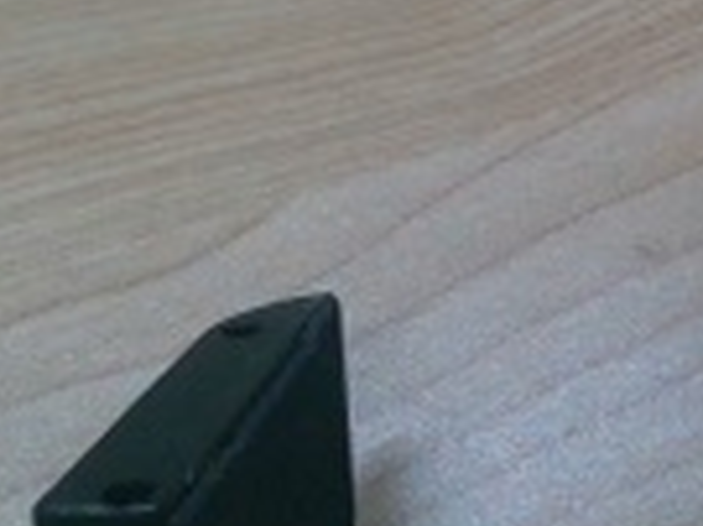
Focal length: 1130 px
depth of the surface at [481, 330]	4.6 inches
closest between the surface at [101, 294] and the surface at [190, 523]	The surface at [190, 523]
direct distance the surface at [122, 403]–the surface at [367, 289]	1.1 inches
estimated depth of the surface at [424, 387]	4.5 inches
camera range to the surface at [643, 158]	4.9 inches
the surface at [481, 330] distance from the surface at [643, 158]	1.1 inches
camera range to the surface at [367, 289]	4.8 inches
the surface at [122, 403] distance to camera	4.8 inches
